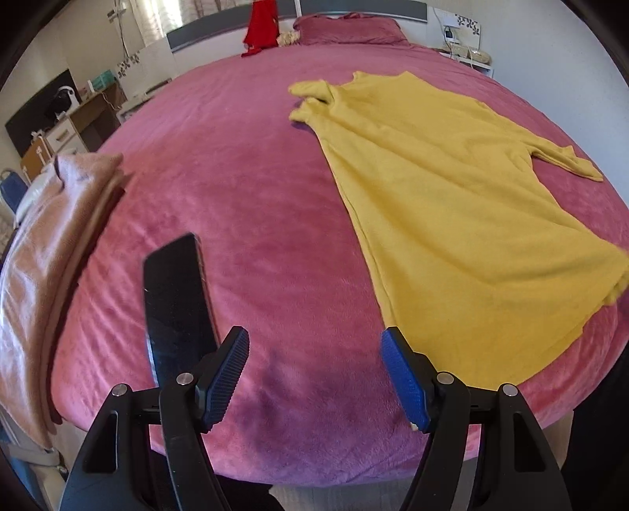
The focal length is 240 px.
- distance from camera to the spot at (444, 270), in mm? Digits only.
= 198
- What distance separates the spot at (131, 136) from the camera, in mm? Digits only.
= 521
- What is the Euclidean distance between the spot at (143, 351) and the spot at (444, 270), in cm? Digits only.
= 29.8
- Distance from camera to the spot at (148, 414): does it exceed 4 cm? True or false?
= True.
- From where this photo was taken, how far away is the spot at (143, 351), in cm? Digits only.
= 18.4
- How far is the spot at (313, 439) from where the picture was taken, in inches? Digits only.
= 5.5
